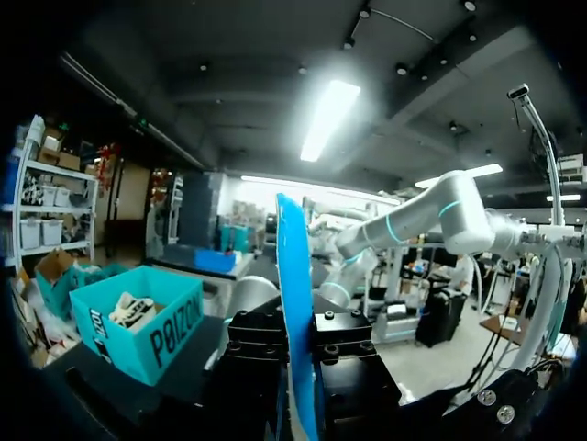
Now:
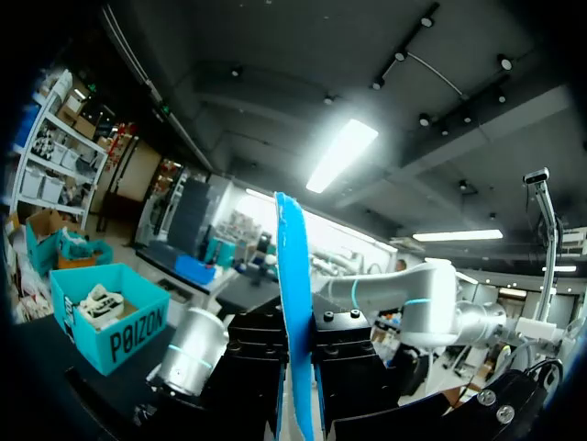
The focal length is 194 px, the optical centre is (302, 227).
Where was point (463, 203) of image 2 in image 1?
[457, 144]
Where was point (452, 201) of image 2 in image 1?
[446, 144]
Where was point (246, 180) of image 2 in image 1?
[239, 168]
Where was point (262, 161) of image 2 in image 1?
[250, 145]
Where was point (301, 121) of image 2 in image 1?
[280, 96]
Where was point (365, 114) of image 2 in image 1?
[342, 75]
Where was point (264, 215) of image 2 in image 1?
[265, 198]
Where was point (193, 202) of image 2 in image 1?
[196, 197]
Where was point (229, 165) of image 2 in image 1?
[219, 159]
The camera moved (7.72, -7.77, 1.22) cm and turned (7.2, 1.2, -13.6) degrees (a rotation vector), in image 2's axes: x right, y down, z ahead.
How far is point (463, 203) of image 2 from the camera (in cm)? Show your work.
In image 1: (457, 144)
Lens distortion: too large to triangulate
Estimated depth ≈ 318.2 cm
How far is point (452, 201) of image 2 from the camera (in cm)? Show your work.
In image 1: (446, 144)
Lens distortion: too large to triangulate
Estimated depth ≈ 312.3 cm
